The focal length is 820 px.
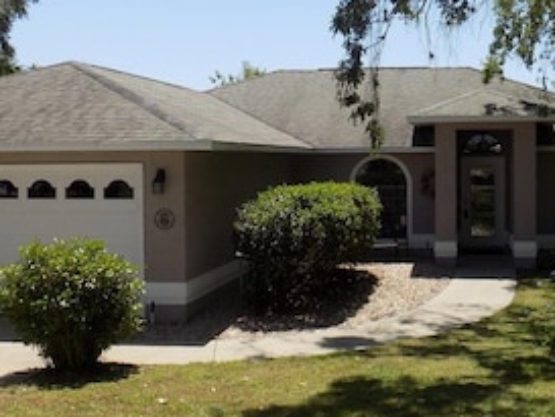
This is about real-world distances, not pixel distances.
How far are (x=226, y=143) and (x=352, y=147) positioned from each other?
25.1 ft

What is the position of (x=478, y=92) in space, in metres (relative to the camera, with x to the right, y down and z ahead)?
(4.80, -2.76, 19.12)

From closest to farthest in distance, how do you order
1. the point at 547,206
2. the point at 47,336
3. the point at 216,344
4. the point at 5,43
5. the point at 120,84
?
1. the point at 47,336
2. the point at 216,344
3. the point at 120,84
4. the point at 547,206
5. the point at 5,43

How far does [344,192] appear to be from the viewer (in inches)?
584

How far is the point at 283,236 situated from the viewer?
12912 mm

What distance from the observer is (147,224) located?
1280 centimetres

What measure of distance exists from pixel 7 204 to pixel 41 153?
3.36 feet

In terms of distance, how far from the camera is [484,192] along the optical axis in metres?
20.7

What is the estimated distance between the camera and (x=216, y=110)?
18645mm

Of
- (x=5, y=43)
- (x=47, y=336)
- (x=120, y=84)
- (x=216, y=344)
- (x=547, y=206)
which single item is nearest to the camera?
(x=47, y=336)

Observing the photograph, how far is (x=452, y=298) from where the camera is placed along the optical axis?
14.7 m

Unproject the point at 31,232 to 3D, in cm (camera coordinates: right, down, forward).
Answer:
(-383, 37, 1350)

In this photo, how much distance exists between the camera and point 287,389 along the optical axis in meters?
8.88

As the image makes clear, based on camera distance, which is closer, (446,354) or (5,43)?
(446,354)

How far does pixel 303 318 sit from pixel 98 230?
11.3ft

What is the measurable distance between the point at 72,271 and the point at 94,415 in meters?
2.14

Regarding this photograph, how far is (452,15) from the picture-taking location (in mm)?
10318

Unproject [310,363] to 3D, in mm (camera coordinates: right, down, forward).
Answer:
(423, 1906, 10255)

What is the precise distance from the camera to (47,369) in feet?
33.2

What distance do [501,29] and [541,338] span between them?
20.7ft

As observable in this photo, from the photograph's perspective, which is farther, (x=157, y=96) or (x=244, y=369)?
(x=157, y=96)

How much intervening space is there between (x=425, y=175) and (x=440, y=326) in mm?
7947
